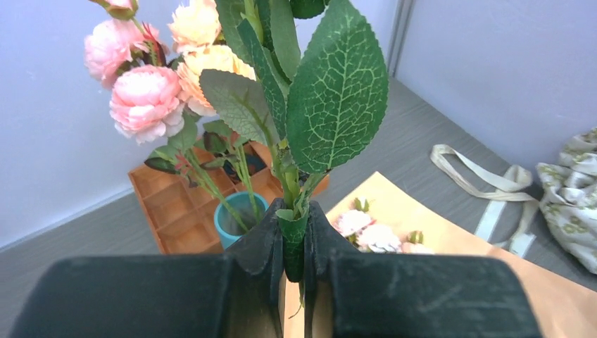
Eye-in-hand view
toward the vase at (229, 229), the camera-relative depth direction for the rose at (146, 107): farther
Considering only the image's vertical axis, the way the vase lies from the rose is down.
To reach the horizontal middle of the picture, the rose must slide right.
